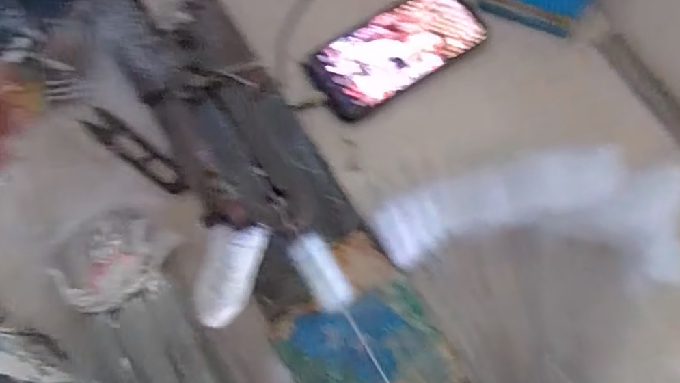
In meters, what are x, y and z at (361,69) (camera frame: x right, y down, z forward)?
(0.020, -0.115, 0.467)

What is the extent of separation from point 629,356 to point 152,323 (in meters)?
0.38

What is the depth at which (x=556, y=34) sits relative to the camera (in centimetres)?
48.6

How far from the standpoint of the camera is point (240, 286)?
32.5 centimetres

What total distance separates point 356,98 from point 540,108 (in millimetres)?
165

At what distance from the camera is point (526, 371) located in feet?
1.30

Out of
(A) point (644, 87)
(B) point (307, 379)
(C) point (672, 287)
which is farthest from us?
(A) point (644, 87)

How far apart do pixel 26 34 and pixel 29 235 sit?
0.17 metres

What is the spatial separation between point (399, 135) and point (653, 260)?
0.23 meters

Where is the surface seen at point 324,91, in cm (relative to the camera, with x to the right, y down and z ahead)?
(-1.5, -9.4, 46.5)

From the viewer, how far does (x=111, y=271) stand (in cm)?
38.7

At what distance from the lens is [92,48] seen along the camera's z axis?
44.0 centimetres

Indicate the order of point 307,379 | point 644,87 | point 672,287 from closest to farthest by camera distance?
1. point 307,379
2. point 672,287
3. point 644,87

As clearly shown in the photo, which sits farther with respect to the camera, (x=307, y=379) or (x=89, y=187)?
(x=89, y=187)

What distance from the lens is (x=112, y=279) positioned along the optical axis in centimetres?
38.4

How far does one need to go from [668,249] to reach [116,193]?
45.7 centimetres

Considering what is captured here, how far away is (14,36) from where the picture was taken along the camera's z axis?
39.0 cm

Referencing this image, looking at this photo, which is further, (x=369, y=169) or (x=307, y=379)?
(x=369, y=169)

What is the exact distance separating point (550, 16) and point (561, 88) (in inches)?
3.21

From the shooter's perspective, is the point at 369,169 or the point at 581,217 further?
the point at 369,169

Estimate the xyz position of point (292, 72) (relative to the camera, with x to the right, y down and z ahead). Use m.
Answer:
(-0.046, -0.115, 0.480)

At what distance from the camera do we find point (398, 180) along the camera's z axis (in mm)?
440

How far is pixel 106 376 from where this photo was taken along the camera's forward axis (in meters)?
0.37
